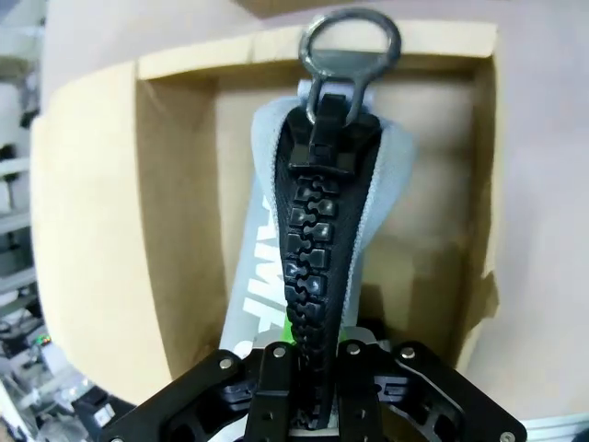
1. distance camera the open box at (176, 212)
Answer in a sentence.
In camera coordinates, the open box at (176, 212) has a depth of 208 millimetres.
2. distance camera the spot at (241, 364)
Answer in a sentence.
In camera coordinates, the spot at (241, 364) has a depth of 103 millimetres.
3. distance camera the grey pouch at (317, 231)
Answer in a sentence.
In camera coordinates, the grey pouch at (317, 231) has a depth of 103 millimetres.
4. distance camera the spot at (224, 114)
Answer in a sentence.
In camera coordinates, the spot at (224, 114) has a depth of 237 millimetres.
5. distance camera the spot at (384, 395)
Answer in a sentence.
In camera coordinates, the spot at (384, 395) has a depth of 101 millimetres.
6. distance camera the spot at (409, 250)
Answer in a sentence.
In camera coordinates, the spot at (409, 250) has a depth of 215 millimetres.
